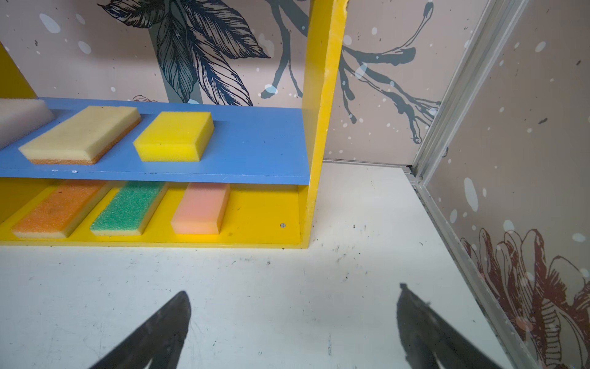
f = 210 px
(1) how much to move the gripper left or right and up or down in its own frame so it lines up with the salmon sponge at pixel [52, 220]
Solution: 14.6 in to the left, then 4.2 in down
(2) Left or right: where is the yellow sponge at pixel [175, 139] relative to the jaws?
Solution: left
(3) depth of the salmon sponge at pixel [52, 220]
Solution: 12.6 in
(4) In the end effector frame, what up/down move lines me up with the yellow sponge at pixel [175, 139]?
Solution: 0.7 in up
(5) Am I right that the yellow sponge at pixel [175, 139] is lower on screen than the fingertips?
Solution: no
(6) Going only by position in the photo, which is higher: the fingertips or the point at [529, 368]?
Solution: the fingertips
